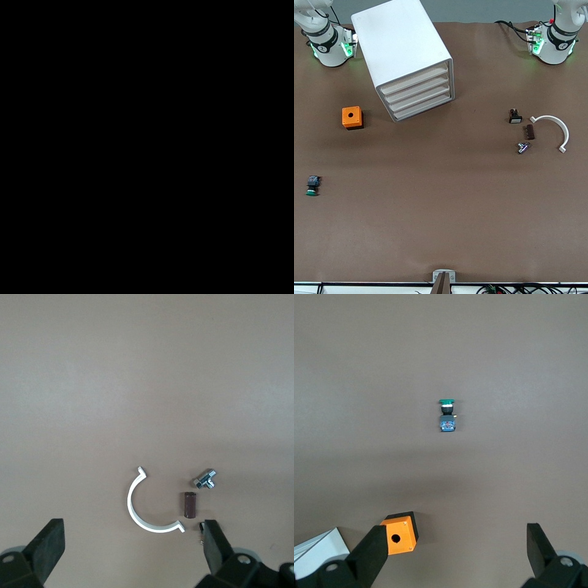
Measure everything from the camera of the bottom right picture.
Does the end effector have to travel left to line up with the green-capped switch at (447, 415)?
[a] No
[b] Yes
b
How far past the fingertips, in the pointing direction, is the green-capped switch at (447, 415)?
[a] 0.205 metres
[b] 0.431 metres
b
